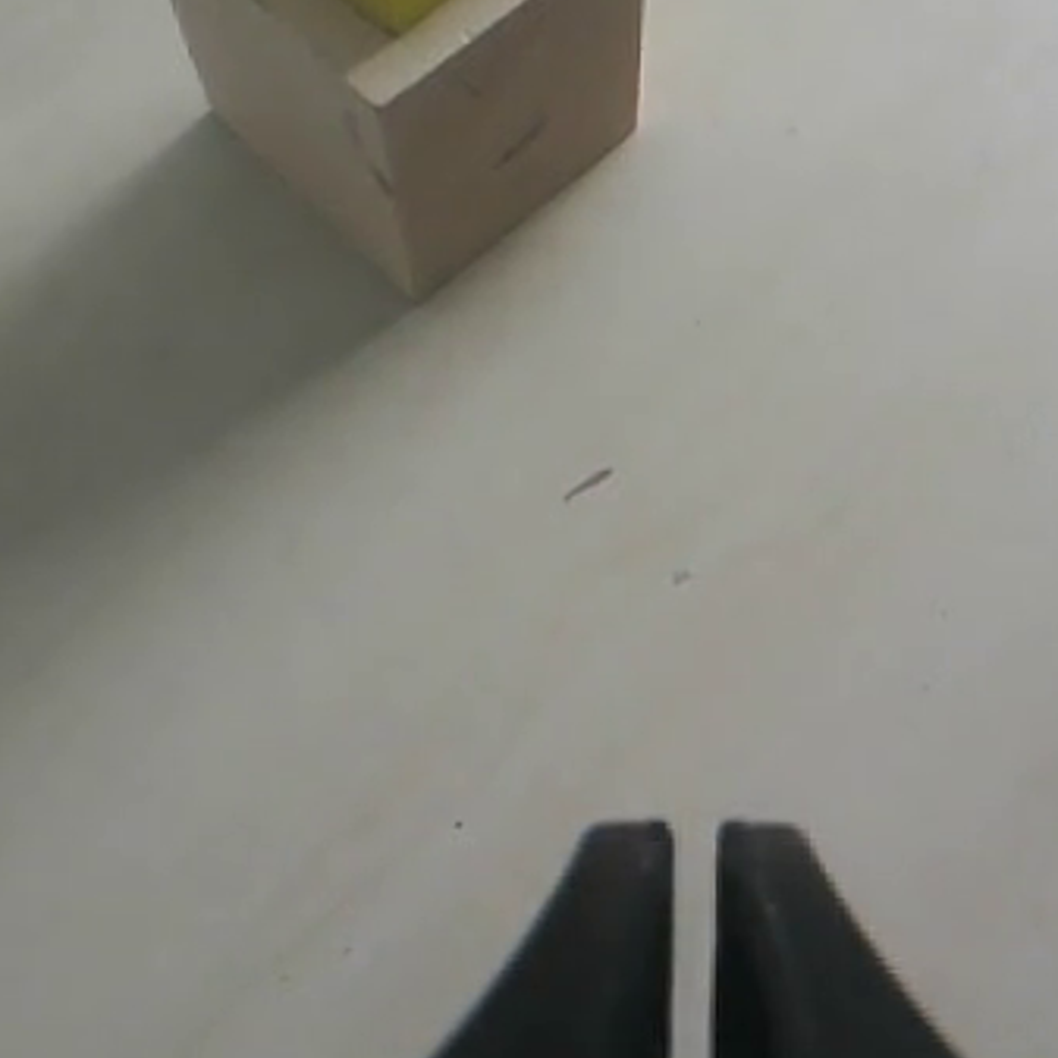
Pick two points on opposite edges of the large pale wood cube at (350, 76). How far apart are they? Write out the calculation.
True span ≈ 10.7 cm
Edges: (196, 68), (635, 91)
Apparent span = √((635 - 196)² + (91 - 68)²) = 440 px
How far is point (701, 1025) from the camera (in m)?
0.326
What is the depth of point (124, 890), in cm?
33.0
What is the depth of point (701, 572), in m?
0.366
